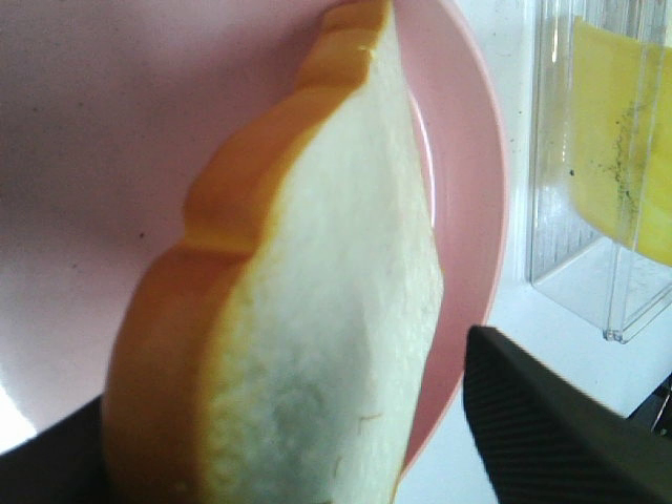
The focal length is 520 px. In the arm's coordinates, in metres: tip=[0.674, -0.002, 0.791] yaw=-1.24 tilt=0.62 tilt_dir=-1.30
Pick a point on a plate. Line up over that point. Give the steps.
Plate: at (124, 91)
Where the gripper would land: (231, 274)
Error right in the image ≈ -0.025 m
Error up in the image ≈ 0.056 m
Image right, in the arm's axes = (cos(yaw), sin(yaw)) = (cos(-1.24), sin(-1.24)) = (0.325, -0.946)
Image up, in the arm's axes = (-sin(yaw), cos(yaw)) = (0.946, 0.325)
Move = error right · image right + error up · image up = -0.025 · (0.325, -0.946) + 0.056 · (0.946, 0.325) = (0.045, 0.042) m
Goal = tip + move = (0.674, -0.002) + (0.045, 0.042) = (0.719, 0.040) m
Length of the move = √(0.045² + 0.042²) = 0.062 m
Lined up already (within 0.02 m)? 0.062 ≥ 0.02, so no
